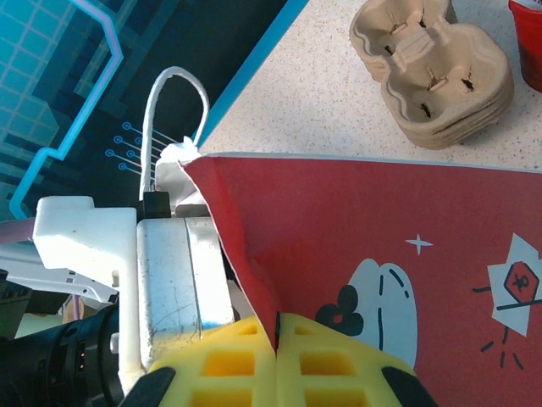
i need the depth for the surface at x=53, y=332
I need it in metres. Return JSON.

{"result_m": 0.164}

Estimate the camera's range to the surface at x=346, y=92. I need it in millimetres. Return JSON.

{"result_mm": 503}

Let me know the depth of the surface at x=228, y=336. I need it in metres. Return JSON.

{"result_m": 0.076}

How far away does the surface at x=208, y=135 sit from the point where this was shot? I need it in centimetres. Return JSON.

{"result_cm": 72.1}

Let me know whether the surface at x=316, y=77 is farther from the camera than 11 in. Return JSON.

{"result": true}

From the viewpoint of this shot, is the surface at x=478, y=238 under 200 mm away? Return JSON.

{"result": true}

